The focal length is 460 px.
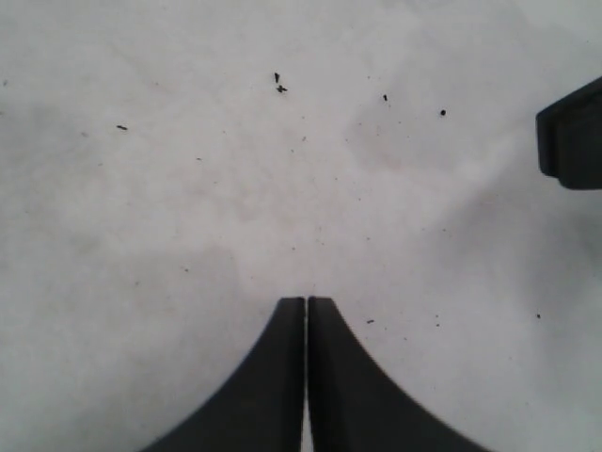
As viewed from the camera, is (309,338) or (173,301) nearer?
(309,338)

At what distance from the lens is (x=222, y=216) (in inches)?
7.10

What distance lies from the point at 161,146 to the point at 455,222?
0.147m

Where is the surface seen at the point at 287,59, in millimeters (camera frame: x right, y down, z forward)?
(-7, -70, 224)

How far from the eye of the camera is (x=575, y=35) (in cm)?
36.5

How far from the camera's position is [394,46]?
10.36 inches

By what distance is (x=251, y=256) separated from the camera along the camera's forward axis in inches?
7.08

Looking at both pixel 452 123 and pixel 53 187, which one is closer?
pixel 53 187

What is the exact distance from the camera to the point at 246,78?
20.9cm

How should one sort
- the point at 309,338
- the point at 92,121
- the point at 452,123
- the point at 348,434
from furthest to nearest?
the point at 452,123, the point at 92,121, the point at 309,338, the point at 348,434

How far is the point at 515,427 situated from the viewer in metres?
0.208

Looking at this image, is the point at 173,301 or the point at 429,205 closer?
the point at 173,301

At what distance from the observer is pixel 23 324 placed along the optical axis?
140 millimetres

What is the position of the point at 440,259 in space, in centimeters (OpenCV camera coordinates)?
(6.7, 2.6, 22.3)

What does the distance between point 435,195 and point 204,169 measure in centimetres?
11.9

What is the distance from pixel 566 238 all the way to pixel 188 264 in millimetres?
220

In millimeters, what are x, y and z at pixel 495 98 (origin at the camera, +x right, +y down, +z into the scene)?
(120, -66, 289)

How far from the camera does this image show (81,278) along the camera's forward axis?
0.151m

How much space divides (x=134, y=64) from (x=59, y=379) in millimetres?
118

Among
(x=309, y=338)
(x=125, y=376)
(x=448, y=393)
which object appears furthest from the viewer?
(x=448, y=393)

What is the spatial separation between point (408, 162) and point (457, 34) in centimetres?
11.3

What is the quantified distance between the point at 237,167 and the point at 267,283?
49 mm

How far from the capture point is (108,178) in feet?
0.544
